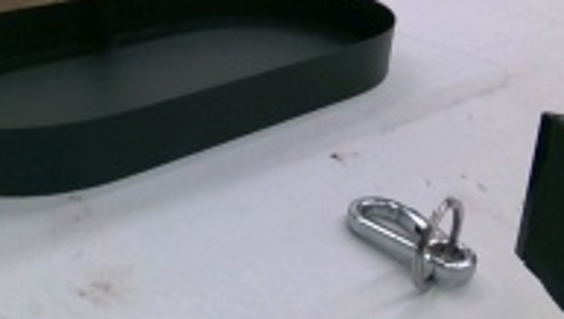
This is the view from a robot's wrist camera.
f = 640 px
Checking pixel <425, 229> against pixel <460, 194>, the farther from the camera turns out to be pixel <460, 194>.
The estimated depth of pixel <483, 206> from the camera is 26.2 centimeters.
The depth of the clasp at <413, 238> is 23.6 centimeters.
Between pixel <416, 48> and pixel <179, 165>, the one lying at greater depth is pixel <416, 48>.
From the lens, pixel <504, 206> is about 26.3 centimeters away.
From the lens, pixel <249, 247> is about 22.5 centimeters away.
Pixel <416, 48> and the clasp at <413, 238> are 21.6 centimeters apart.
